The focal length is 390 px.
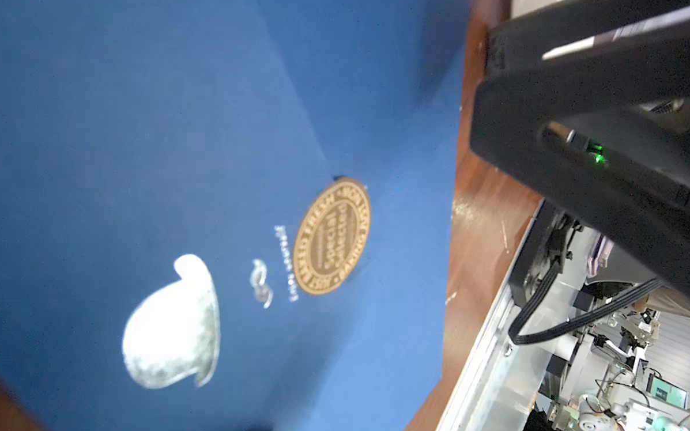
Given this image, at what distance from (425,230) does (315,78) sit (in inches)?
2.78

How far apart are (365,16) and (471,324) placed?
170 millimetres

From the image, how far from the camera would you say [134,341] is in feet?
0.203

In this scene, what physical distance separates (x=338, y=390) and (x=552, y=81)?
9.4 cm

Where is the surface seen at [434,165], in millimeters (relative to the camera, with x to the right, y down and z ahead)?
(28, -14, 119)

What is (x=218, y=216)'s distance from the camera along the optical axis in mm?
66

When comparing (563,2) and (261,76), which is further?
(563,2)

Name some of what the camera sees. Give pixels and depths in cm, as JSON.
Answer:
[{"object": "gold sticker", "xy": [332, 237], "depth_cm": 9.1}]

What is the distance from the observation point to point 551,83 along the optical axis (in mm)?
79

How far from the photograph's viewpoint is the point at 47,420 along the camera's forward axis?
2.19 inches

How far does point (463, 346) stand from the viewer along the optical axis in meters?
0.204

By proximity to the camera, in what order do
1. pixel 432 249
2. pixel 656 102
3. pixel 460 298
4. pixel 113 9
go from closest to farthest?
pixel 113 9 → pixel 656 102 → pixel 432 249 → pixel 460 298

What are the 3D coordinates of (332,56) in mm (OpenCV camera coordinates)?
(-2, -27, 73)

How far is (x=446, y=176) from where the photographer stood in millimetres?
128

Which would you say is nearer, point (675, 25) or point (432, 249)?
point (675, 25)

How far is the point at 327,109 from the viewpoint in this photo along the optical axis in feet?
0.252

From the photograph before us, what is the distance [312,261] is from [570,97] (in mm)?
64

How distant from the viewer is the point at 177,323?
0.219 ft
